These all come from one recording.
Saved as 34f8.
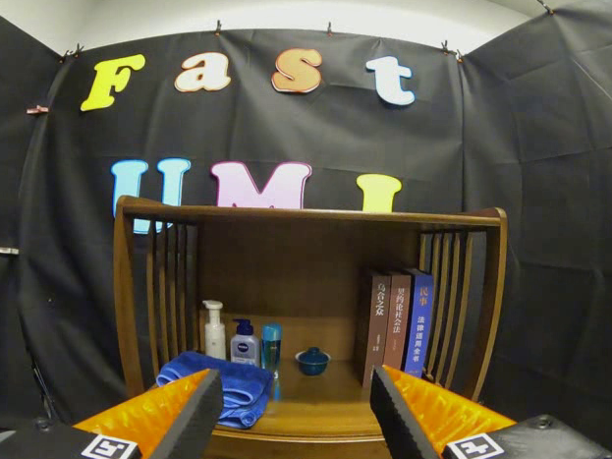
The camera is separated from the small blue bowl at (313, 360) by 610 mm.
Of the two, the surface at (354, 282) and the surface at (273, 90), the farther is the surface at (273, 90).
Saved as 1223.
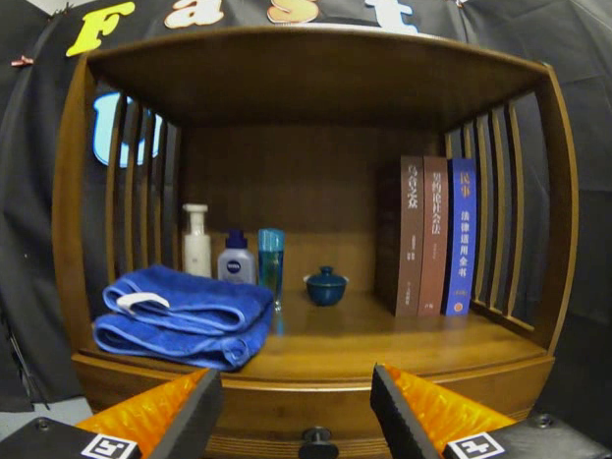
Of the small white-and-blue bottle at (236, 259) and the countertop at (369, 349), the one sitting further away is the small white-and-blue bottle.
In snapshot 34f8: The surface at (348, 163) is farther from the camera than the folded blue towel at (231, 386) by 668 mm.
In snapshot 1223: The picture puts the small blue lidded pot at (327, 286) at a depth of 479 mm.
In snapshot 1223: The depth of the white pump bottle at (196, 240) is 468 mm.
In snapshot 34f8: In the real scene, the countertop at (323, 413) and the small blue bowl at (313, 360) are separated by 163 mm, point to point.
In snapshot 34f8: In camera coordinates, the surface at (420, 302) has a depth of 559 mm.
